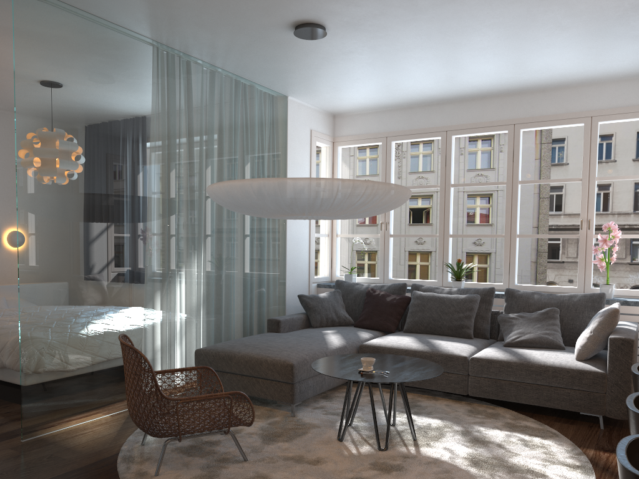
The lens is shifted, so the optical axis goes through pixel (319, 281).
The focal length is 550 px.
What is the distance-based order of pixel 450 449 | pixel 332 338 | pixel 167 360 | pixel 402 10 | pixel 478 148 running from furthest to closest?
pixel 478 148
pixel 332 338
pixel 167 360
pixel 402 10
pixel 450 449

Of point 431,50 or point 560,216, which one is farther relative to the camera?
point 560,216

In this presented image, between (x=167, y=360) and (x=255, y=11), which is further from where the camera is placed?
(x=167, y=360)

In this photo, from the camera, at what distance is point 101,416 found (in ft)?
12.9

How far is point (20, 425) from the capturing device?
3.74 metres

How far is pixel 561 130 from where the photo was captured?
55.9m

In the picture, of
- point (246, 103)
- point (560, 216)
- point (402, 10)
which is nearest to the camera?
point (402, 10)

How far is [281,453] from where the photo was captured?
3269 mm

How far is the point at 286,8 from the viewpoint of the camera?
360 cm

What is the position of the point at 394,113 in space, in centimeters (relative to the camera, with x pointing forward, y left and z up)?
(613, -83, 186)

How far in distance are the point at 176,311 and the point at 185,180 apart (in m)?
1.08

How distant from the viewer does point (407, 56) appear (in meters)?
4.48

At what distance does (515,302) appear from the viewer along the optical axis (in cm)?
492

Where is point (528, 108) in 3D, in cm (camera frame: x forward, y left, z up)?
(540, -204, 169)

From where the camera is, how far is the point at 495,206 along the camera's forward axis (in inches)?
2329

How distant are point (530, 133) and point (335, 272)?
56673 millimetres

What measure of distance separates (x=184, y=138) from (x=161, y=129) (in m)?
0.25

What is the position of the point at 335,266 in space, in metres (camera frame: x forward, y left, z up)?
(6.60, -0.19, 0.17)

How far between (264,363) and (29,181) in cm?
196

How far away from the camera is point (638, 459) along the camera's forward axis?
5.52ft

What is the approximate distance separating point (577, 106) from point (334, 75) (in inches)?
90.4

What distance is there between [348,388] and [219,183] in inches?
61.3

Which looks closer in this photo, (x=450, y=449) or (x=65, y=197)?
(x=450, y=449)
